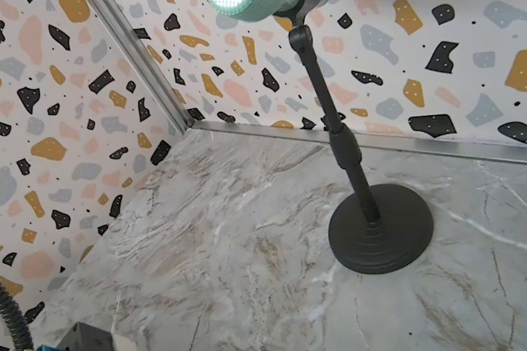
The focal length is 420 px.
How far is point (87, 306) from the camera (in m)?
0.701
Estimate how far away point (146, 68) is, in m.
0.864
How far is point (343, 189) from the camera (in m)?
0.569
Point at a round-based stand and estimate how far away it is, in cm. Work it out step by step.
Location: (372, 248)
Endpoints: (333, 250), (428, 208)
Size in pixels = √((428 - 333)² + (250 - 208)²) = 104 px
Real size ≈ 11.3 cm
Distance from the camera = focal length · real size / size in pixels = 420 · 11.3 / 104 = 45.6 cm
